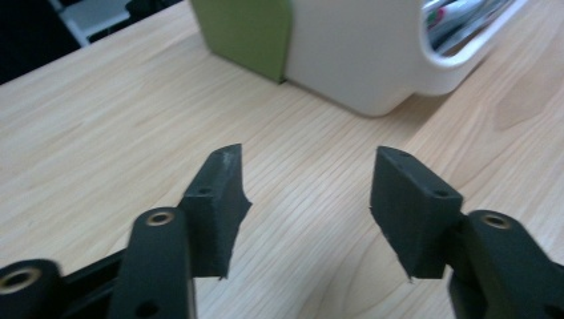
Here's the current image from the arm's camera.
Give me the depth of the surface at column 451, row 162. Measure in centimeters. 17.1 centimeters
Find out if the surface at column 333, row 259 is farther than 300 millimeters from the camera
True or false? false
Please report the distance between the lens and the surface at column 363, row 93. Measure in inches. 7.5 inches
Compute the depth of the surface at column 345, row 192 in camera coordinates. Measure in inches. 6.7 inches
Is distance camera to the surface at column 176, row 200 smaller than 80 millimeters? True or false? false
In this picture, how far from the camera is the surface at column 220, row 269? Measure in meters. 0.078 meters
